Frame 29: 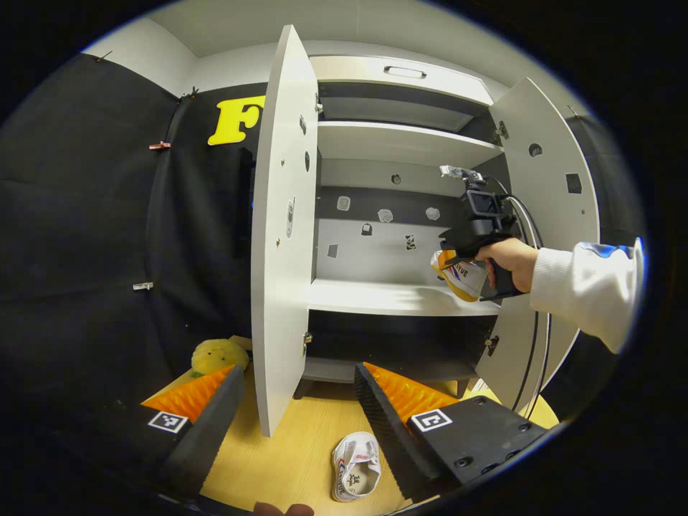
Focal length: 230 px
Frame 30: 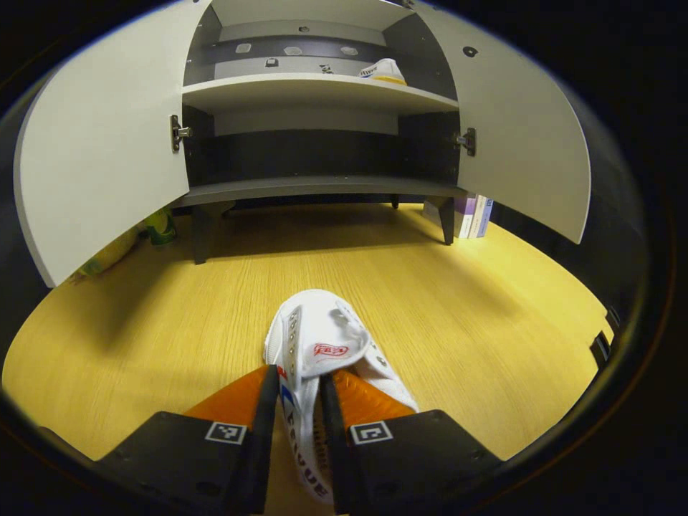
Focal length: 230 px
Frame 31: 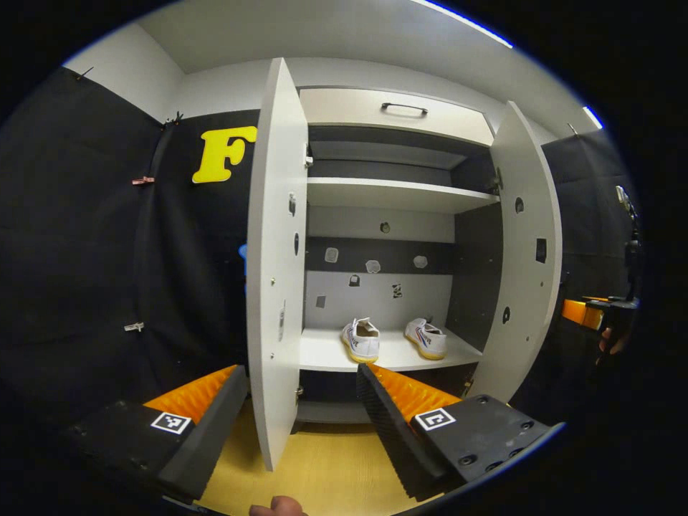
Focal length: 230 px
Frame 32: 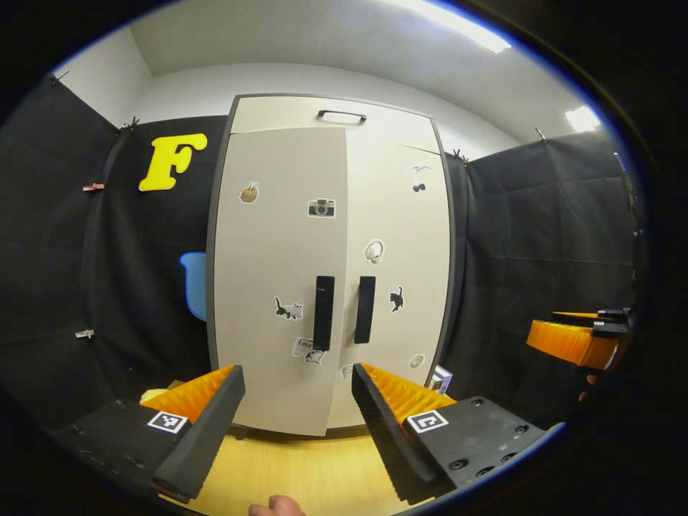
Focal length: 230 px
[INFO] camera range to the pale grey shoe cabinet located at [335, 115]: 18 inches.
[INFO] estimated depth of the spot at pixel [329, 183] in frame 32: 14 inches.
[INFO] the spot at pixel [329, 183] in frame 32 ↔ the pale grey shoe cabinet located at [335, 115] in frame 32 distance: 11 inches.
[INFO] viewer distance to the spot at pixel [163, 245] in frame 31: 30 inches.
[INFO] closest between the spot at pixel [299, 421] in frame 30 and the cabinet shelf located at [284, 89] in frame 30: The spot at pixel [299, 421] in frame 30.
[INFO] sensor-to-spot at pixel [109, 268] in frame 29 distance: 20 inches.
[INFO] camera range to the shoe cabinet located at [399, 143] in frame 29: 21 inches.
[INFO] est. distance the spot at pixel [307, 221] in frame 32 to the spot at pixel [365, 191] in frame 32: 6 inches.
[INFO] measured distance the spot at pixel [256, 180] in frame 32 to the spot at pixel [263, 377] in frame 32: 17 inches.
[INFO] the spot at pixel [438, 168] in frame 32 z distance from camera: 20 inches.
